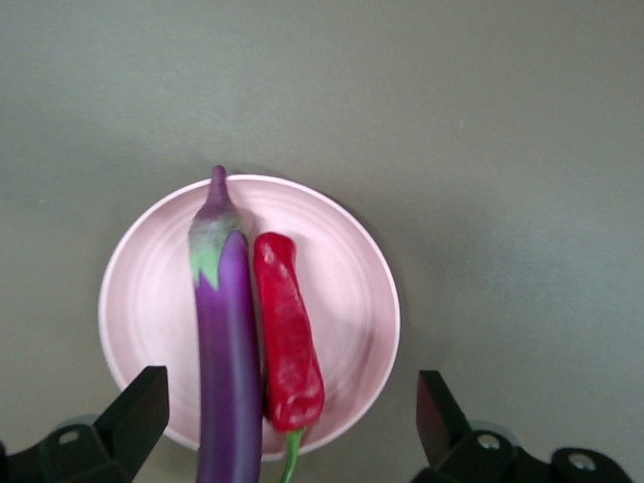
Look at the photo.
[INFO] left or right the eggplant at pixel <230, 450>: Left
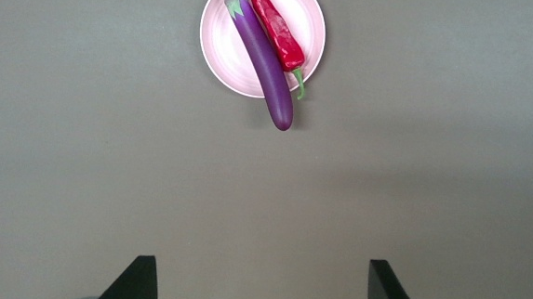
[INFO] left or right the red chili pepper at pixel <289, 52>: Right
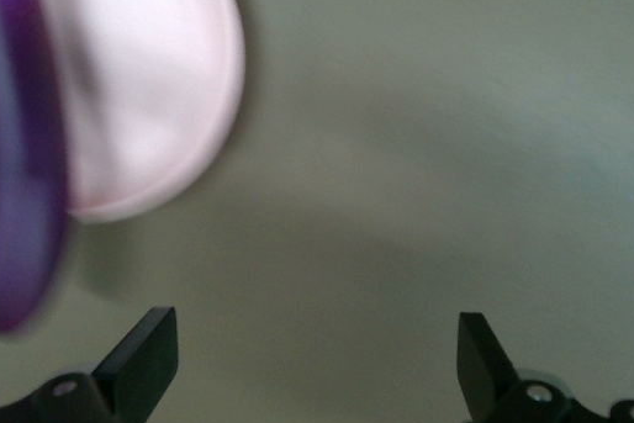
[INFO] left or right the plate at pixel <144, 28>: Left
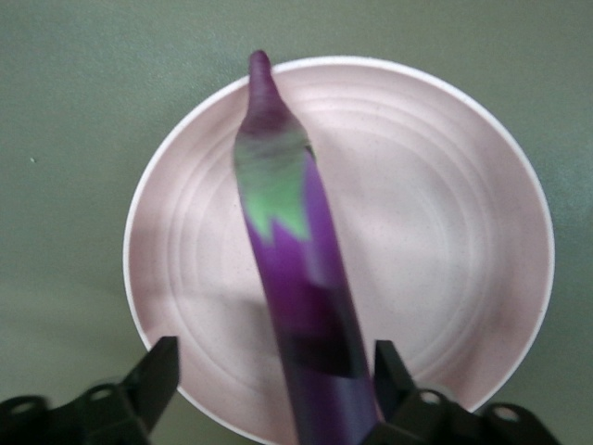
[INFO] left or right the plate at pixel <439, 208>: Right
